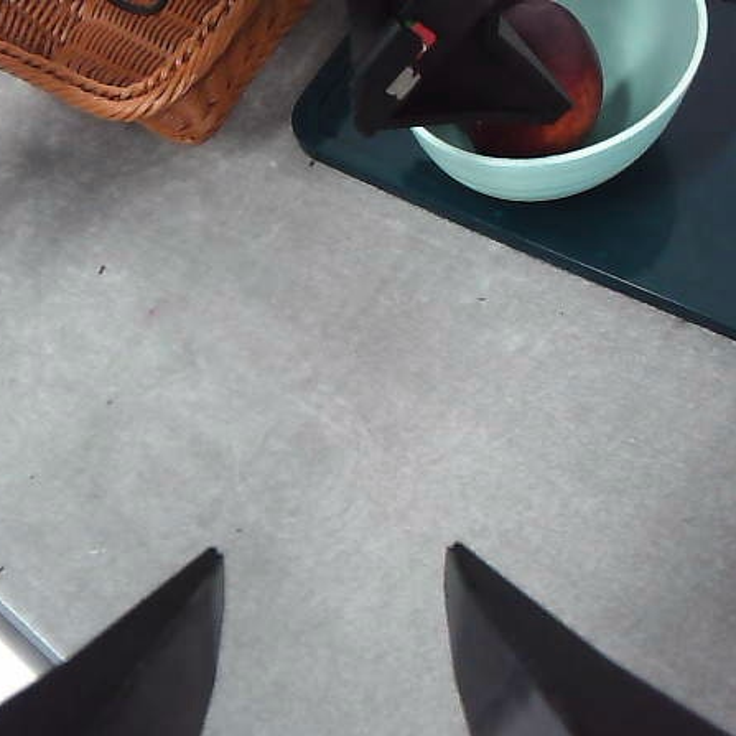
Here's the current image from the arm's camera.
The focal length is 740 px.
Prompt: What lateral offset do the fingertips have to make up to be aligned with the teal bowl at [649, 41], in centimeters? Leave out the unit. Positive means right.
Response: +12.7

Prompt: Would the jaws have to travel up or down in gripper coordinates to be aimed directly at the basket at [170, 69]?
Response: up

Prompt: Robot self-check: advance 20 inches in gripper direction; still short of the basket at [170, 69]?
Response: No

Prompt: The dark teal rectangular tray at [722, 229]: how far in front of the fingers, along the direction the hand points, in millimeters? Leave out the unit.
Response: 198

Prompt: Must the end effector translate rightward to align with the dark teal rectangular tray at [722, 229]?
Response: Yes

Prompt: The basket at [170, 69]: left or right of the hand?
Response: left

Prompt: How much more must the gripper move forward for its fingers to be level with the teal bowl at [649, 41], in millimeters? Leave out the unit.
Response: 224

